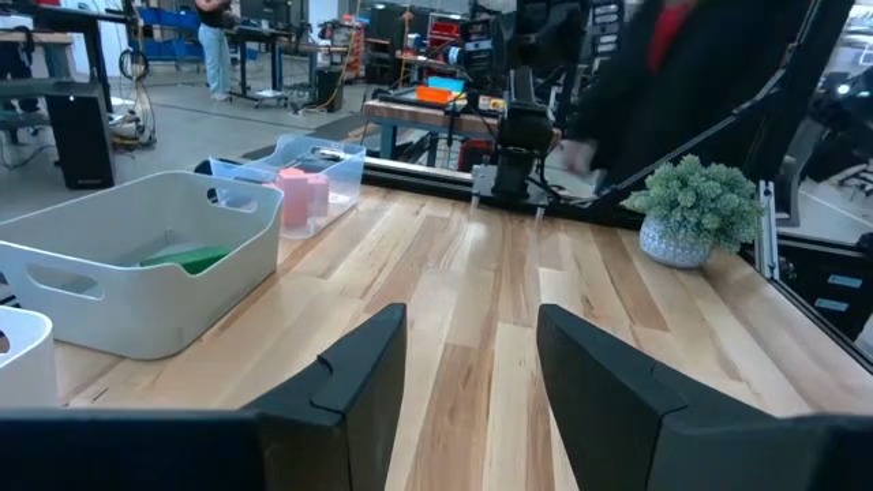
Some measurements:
Operator: How far ahead of the fingertips, in the direction they point, is the green block seen at (195,259), in mm? No need to be exact. Digits only.
Robot: 273
Operator: How far must the arm move sideways so the gripper is aligned with the green block seen at (195,259), in mm? No need to be exact. Digits only. Positive means left.
Robot: 232
